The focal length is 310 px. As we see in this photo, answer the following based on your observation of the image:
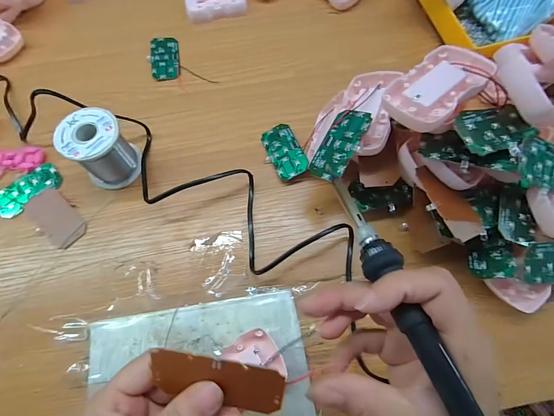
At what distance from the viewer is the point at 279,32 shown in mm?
457

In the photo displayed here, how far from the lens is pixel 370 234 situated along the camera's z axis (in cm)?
18.6

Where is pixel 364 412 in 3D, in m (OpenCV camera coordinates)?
(0.039, 0.091, 0.132)

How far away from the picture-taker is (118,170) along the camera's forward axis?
1.178 feet

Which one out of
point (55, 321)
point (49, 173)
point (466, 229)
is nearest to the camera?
point (466, 229)

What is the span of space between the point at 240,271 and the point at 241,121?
19.3cm

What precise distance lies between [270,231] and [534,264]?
0.246 metres

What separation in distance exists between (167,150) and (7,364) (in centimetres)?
26.7

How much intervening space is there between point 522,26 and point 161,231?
0.502 metres

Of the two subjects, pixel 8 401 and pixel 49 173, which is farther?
pixel 49 173

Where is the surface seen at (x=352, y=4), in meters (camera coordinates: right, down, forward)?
(0.108, -0.288, 0.466)

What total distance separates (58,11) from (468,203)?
0.610m

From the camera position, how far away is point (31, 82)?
428 mm

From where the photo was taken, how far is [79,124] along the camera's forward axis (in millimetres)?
322

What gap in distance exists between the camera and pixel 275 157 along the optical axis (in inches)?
14.49

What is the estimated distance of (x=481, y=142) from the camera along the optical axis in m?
0.244

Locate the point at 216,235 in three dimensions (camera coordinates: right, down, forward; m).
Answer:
(-0.066, 0.031, 0.338)

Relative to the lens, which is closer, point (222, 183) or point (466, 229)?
point (466, 229)

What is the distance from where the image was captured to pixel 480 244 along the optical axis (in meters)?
0.297

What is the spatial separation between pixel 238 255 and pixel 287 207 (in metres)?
0.075

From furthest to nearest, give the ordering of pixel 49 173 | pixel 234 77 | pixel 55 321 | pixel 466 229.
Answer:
1. pixel 234 77
2. pixel 49 173
3. pixel 55 321
4. pixel 466 229

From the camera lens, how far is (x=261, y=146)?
15.17 inches
